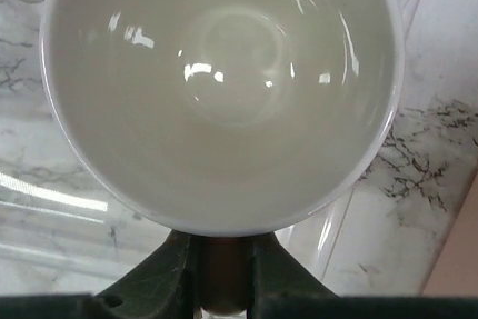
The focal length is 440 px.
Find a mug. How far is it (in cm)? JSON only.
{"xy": [221, 35], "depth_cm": 12.9}
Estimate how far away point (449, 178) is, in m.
0.245
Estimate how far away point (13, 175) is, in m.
0.222
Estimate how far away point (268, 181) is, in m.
0.119
